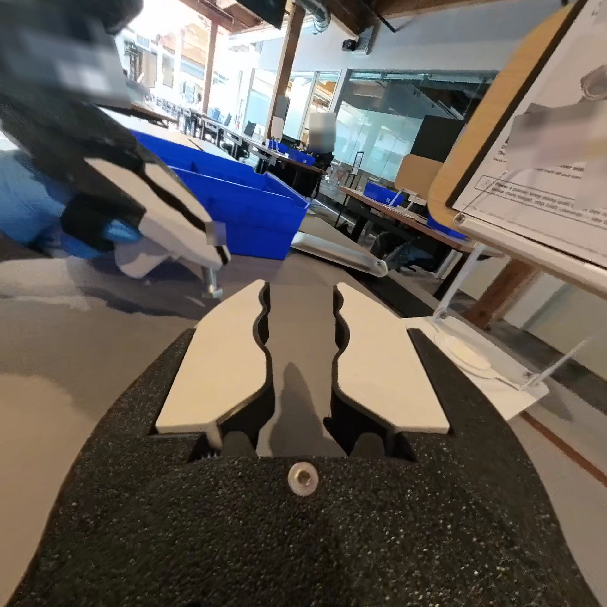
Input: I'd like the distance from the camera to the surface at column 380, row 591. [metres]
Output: 0.036 m
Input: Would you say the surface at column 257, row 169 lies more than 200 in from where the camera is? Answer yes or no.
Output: no
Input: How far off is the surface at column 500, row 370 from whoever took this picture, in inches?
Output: 13.6 in
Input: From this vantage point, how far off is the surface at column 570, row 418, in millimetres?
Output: 317 mm
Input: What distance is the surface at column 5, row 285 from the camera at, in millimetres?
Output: 207 mm
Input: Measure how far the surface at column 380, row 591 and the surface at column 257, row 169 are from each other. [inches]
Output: 175.4 in
